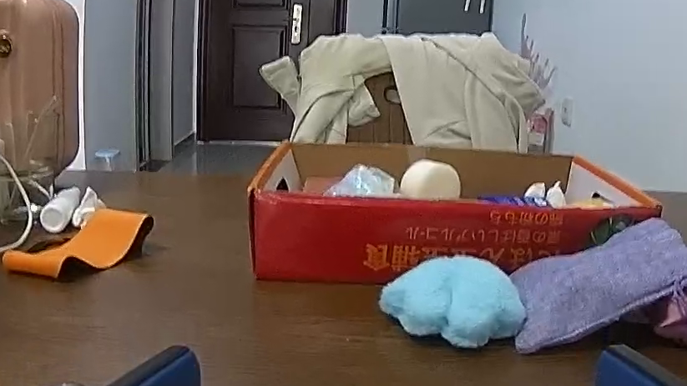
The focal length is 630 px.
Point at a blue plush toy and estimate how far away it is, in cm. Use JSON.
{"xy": [453, 306], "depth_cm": 38.9}
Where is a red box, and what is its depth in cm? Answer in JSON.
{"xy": [320, 239], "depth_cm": 46.7}
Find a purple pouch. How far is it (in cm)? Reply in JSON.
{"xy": [603, 289], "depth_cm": 39.1}
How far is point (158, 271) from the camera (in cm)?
47.2
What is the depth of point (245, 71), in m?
4.783
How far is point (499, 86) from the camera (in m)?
1.312
